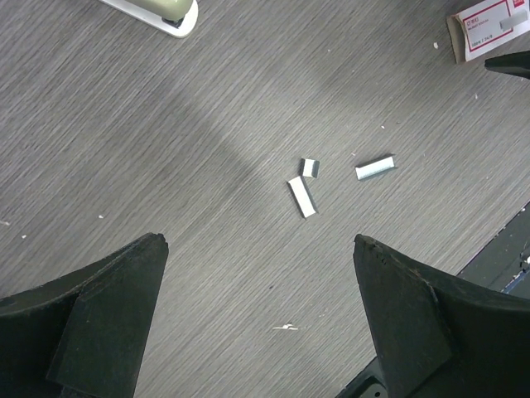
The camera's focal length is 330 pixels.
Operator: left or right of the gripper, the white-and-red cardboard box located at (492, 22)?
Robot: Right.
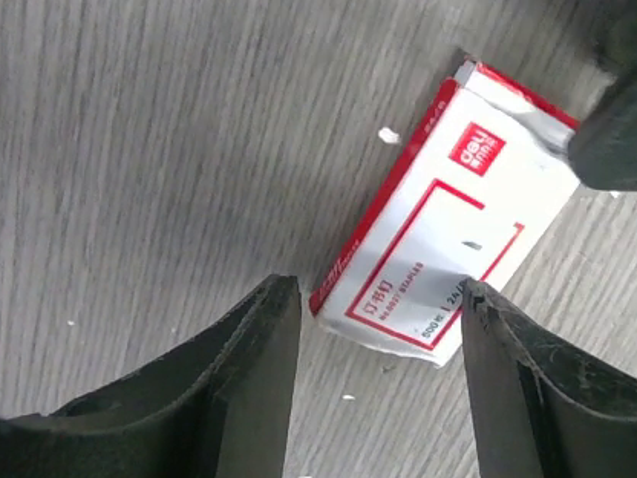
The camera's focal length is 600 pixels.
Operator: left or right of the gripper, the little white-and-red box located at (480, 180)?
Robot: Right.
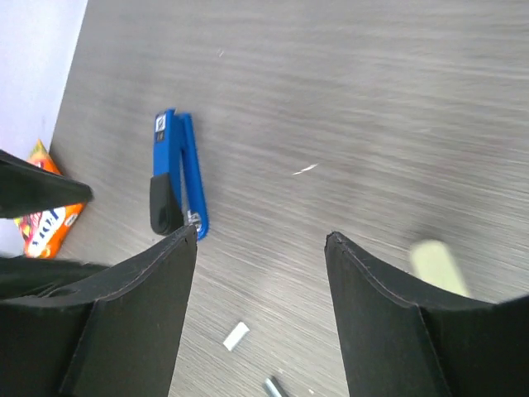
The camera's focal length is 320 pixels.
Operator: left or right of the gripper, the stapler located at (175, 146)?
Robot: Left.
